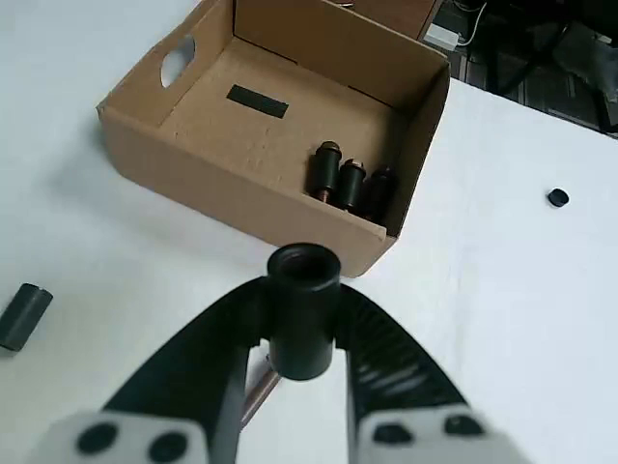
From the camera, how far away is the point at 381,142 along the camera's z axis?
1.211ft

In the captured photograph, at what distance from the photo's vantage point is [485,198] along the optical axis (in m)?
0.365

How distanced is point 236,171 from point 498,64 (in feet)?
5.171

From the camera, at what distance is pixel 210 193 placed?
0.908ft

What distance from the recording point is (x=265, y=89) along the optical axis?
37.3 cm

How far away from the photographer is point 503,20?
1699 mm

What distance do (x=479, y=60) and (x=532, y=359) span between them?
151.3 cm

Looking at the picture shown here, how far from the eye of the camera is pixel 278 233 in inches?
11.32

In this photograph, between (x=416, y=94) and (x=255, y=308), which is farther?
(x=416, y=94)

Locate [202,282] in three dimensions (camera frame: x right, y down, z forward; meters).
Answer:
(-0.074, 0.033, 0.280)

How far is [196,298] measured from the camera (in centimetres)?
27.5

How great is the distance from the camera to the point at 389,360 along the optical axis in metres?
0.098

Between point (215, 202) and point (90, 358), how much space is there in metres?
0.115

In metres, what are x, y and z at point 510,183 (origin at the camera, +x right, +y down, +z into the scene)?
(0.167, -0.043, 0.379)

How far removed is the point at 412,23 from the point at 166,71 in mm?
945

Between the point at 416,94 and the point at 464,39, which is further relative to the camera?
the point at 464,39

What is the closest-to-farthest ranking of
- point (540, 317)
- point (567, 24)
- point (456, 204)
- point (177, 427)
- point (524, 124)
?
point (177, 427) < point (540, 317) < point (456, 204) < point (524, 124) < point (567, 24)

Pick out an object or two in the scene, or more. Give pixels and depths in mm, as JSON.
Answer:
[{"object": "held sleeve", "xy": [304, 291], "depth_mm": 112}]
